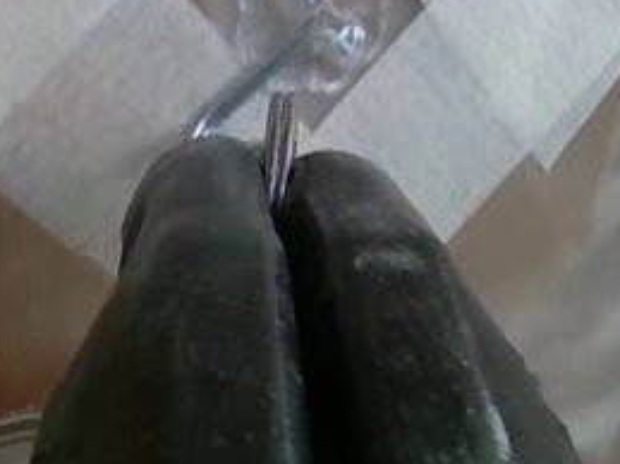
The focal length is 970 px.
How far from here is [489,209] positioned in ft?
0.541

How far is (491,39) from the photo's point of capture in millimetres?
149

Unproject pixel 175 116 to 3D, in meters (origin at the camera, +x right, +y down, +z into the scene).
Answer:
(-0.018, -0.016, 0.128)

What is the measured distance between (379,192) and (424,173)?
0.216 ft

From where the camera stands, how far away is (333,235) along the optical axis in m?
0.077

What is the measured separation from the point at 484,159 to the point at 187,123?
0.053 m

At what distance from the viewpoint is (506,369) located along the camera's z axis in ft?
0.223

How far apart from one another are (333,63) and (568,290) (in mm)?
73

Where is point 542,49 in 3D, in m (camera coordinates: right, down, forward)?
(0.036, -0.029, 0.155)

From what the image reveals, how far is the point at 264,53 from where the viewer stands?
0.429ft

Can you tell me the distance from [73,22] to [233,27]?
2.2 cm

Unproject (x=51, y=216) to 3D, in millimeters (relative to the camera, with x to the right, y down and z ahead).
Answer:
(-34, -2, 127)

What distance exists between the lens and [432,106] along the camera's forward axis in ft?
0.488

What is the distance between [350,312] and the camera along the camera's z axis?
0.068m

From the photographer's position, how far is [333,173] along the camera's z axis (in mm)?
99

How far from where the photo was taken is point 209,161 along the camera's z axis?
100 millimetres

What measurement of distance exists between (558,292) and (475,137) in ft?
0.139
